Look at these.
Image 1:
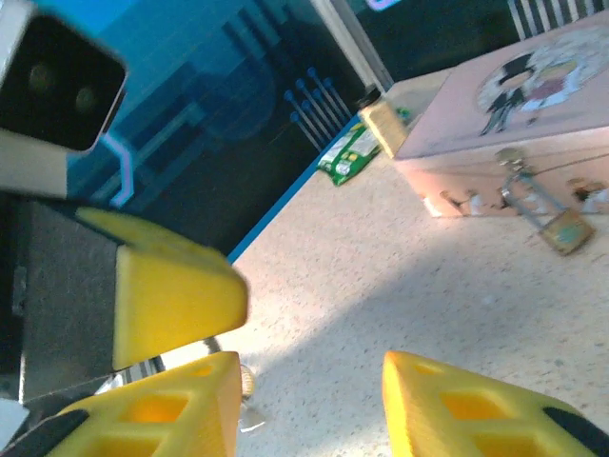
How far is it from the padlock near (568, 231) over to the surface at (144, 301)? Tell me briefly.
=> Somewhere around 308 mm.
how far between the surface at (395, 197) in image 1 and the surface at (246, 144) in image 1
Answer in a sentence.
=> It comes to 360 mm.
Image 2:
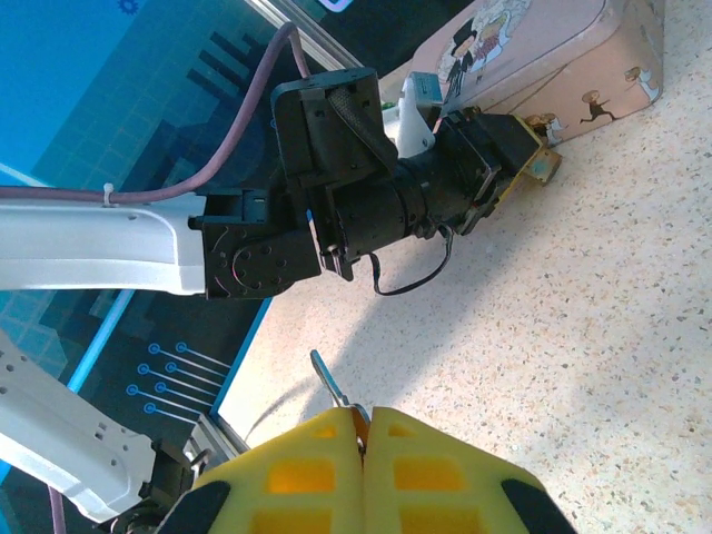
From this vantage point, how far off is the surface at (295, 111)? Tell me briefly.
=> Roughly 249 mm from the viewpoint.
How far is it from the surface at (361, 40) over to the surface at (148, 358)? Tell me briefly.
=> Looks like 709 mm.
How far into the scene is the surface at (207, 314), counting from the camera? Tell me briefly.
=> Looks like 784 mm.
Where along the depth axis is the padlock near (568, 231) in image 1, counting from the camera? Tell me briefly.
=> Roughly 285 mm.
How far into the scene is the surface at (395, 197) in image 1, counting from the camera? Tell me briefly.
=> Estimated at 498 mm.
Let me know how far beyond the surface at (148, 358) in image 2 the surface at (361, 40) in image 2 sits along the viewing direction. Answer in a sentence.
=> The gap is 117 mm.
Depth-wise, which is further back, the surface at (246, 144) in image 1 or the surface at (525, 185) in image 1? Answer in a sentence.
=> The more distant is the surface at (246, 144) in image 1.
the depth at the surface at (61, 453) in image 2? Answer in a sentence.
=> It's roughly 346 mm from the lens.
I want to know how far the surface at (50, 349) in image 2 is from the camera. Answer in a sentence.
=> The depth is 659 mm.
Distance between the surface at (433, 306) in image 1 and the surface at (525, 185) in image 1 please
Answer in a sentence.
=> I get 130 mm.
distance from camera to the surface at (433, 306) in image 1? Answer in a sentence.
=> The surface at (433, 306) in image 1 sits about 339 mm away.
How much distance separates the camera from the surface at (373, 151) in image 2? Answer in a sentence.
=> It's about 270 mm away.
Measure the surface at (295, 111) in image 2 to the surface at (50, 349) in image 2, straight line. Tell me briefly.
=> Roughly 634 mm in a straight line.
